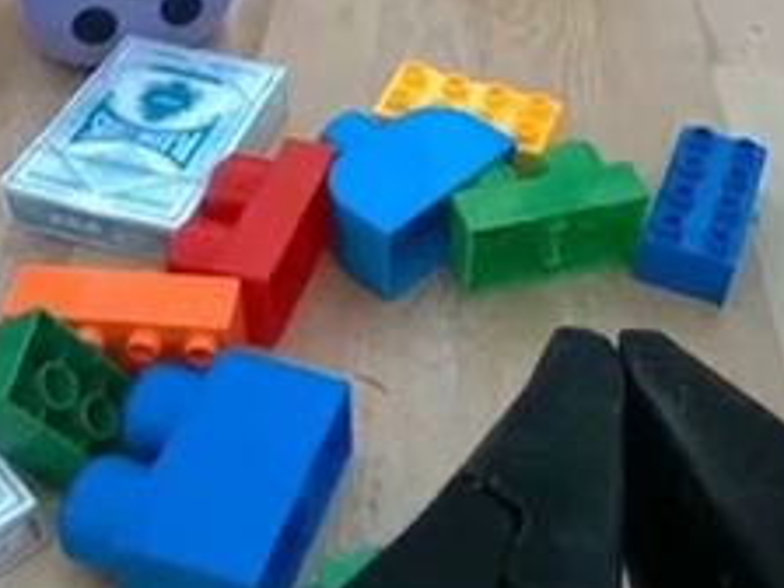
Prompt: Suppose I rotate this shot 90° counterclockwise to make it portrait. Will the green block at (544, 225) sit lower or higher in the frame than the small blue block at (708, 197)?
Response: Lower.

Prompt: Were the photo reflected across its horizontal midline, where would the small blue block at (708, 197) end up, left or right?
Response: Right.

